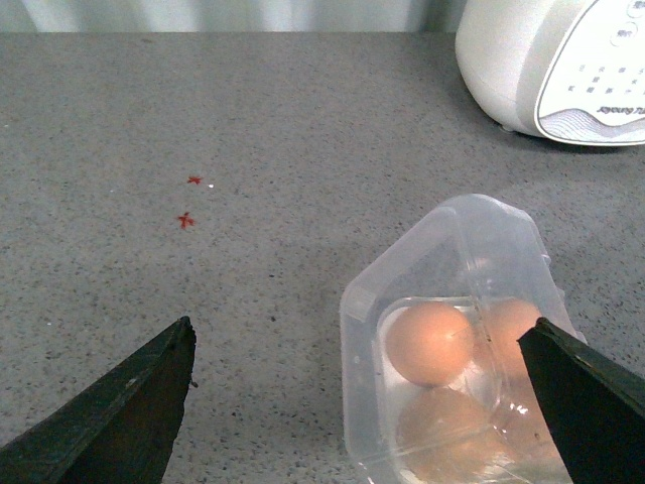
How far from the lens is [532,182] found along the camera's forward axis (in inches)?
13.90

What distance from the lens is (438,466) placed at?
0.17 metres

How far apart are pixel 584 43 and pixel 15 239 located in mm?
440

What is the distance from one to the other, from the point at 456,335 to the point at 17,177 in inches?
14.38

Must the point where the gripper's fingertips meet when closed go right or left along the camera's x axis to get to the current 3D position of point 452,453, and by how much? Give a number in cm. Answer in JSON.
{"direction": "right", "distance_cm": 4.4}

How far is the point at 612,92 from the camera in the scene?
31.6 centimetres

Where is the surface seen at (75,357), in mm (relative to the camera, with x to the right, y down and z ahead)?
(-147, 65, 237)

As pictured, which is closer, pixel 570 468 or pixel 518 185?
pixel 570 468

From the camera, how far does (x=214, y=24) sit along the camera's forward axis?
518mm

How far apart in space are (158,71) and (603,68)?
435mm

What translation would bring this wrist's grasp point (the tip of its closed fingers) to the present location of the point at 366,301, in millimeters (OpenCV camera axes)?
(21, 14, 165)

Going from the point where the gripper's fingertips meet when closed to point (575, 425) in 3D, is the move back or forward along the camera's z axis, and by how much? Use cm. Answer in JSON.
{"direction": "back", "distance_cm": 1.9}

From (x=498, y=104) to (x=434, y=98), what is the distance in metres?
0.08

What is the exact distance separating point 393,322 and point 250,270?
0.387 ft

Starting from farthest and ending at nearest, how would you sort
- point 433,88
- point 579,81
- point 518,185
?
point 433,88, point 518,185, point 579,81

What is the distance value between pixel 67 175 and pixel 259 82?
0.724 ft

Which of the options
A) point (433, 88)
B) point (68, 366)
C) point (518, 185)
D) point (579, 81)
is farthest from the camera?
point (433, 88)

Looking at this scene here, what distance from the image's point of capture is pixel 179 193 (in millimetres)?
329

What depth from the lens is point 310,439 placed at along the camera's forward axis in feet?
0.70

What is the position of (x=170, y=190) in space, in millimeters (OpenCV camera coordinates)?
(-125, -48, 331)

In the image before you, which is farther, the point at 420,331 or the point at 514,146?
the point at 514,146

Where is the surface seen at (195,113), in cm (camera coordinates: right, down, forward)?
(-12.8, -13.6, 40.4)

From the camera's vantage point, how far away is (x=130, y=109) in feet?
1.33

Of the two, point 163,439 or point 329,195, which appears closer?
point 163,439

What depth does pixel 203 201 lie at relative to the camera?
32.3 cm

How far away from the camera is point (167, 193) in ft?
1.08

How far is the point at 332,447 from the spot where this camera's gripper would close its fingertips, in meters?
0.14
